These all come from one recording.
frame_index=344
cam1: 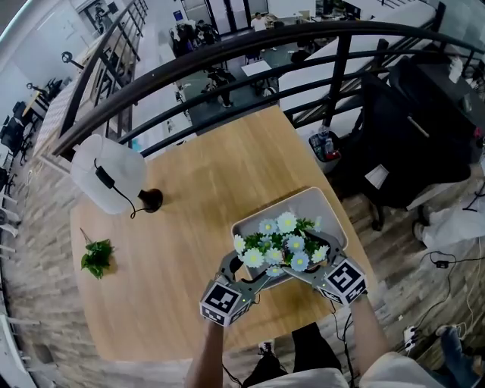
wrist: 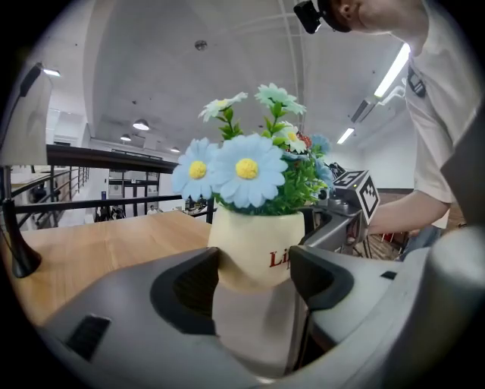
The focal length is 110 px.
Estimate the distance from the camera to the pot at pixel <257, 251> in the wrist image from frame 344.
around 10cm
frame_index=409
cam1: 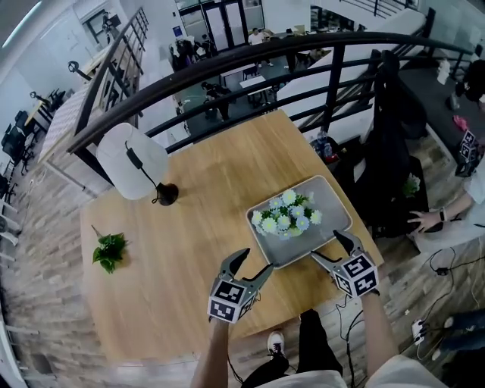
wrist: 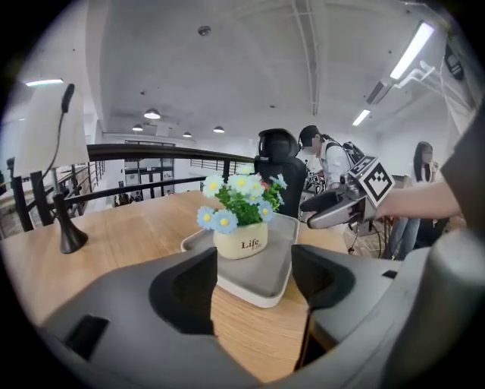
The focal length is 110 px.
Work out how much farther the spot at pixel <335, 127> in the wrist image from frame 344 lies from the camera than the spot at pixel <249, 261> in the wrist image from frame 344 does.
around 303cm
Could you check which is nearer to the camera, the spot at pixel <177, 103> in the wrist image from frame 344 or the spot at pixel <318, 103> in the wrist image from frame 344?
the spot at pixel <318, 103> in the wrist image from frame 344
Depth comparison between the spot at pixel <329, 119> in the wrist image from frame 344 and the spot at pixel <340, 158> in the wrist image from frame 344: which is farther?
the spot at pixel <340, 158> in the wrist image from frame 344
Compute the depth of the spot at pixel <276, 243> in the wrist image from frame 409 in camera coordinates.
around 29cm
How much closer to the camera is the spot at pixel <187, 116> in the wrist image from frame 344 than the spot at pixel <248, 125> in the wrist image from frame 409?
85cm
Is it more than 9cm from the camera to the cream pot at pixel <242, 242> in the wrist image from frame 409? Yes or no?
yes
